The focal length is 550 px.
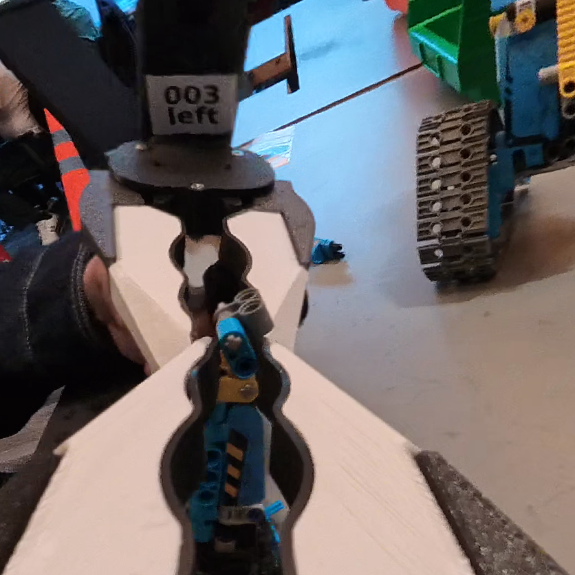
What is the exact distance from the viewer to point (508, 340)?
293 millimetres

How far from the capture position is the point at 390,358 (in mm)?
314

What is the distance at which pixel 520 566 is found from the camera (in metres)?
0.07

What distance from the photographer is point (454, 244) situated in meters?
0.33

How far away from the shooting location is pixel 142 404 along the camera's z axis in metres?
0.10

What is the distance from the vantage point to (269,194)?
25.2cm

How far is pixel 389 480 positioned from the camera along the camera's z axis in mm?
85

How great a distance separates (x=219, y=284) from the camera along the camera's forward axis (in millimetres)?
240
